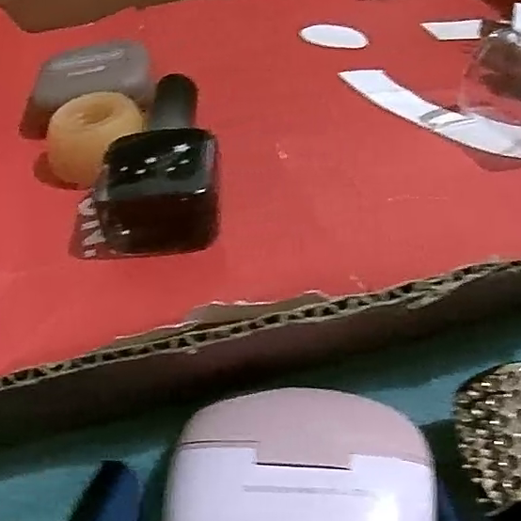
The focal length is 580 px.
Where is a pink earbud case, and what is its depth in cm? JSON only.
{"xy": [300, 513], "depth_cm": 9.4}
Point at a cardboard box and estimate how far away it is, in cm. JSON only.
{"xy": [469, 292], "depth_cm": 11.1}
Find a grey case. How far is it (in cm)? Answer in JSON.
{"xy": [93, 71], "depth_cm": 20.2}
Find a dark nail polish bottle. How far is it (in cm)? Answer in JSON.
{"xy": [159, 179], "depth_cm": 15.3}
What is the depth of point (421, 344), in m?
0.145
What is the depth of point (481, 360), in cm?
14.2
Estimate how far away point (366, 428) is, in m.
0.106
